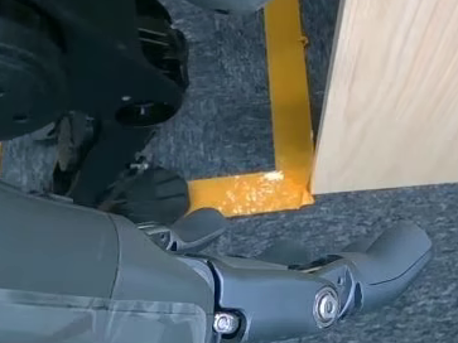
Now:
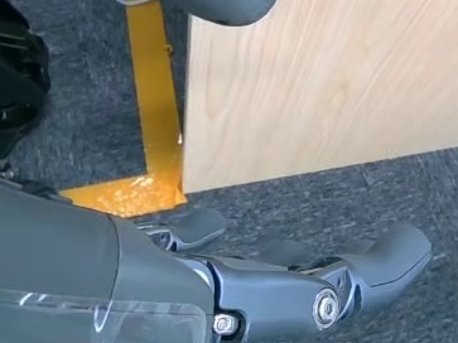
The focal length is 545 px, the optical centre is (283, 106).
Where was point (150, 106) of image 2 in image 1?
[282, 100]
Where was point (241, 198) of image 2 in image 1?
[371, 204]
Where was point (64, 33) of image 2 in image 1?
[202, 21]
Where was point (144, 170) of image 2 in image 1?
[272, 166]
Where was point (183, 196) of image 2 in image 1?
[310, 196]
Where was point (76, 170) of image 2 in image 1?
[206, 161]
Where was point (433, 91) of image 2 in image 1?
out of view
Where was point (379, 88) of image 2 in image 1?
out of view
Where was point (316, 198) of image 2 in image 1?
[453, 212]
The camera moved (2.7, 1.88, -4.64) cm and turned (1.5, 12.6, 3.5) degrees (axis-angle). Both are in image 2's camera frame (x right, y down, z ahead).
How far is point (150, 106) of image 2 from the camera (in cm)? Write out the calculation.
Same point in image 1: (282, 100)
Lens distortion: small
With the camera's turn undone = (282, 100) rotated by (-1.5, -12.6, -3.5) degrees = (160, 118)
Shift in y = 118 - 106 = 12 px
Pixels from centre = 118 - 106 = 12 px
Depth = (focal length * move down - pixels from centre * move ahead) / shift = (545 * 1.88 - 12 * (-4.64)) / 12 = (1024.6 - (-55.68)) / 12 = 1080.28 / 12 = 90.0 cm
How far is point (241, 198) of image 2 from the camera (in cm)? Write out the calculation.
Same point in image 1: (371, 204)
Lens distortion: small
With the camera's turn undone = (371, 204) rotated by (-1.5, -12.6, -3.5) degrees = (257, 216)
Shift in y = 216 - 198 = 18 px
Pixels from centre = 216 - 106 = 110 px
Depth = (focal length * move down - pixels from centre * move ahead) / shift = (545 * 1.88 - 110 * (-4.64)) / 18 = (1024.6 - (-510.4)) / 18 = 1535 / 18 = 85.3 cm
